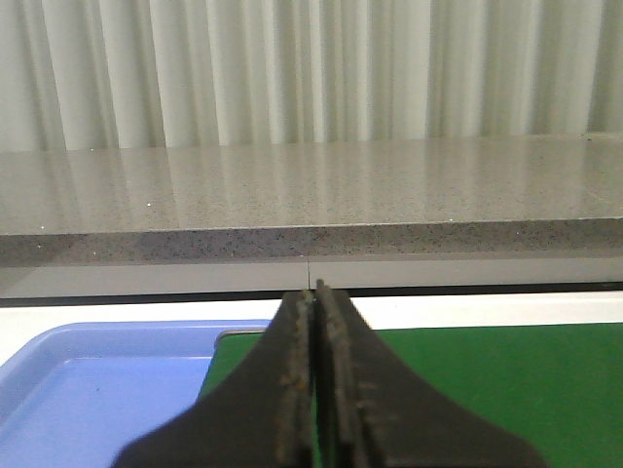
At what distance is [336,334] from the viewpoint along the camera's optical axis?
94 millimetres

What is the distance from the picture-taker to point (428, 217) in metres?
0.57

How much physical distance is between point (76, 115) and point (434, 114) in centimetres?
81.6

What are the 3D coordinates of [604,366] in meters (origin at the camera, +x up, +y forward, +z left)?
(-0.109, 0.342, -0.208)

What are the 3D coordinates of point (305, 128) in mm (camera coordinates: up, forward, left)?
(195, 1108, 17)

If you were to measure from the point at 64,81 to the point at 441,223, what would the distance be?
92.8 cm

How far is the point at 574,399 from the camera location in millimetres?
313

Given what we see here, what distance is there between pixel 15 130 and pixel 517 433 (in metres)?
1.21

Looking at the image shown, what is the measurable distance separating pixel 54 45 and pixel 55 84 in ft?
0.28

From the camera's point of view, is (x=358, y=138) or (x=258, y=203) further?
(x=358, y=138)

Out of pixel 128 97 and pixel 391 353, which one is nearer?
pixel 391 353

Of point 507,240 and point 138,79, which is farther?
point 138,79

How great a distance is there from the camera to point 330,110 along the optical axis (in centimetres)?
108.9

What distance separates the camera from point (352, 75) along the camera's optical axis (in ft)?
3.48

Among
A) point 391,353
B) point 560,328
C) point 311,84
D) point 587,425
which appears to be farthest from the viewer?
point 311,84

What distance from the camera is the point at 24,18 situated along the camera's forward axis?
1.05m

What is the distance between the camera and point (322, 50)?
40.98 inches

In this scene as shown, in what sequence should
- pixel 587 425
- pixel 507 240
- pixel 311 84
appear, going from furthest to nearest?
1. pixel 311 84
2. pixel 507 240
3. pixel 587 425

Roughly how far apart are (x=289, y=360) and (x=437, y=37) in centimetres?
104.2

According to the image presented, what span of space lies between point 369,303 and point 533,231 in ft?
0.69

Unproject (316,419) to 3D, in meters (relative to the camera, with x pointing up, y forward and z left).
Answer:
(-0.049, 0.114, -0.001)

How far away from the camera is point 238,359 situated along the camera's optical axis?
0.36m

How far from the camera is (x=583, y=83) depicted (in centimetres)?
100.6
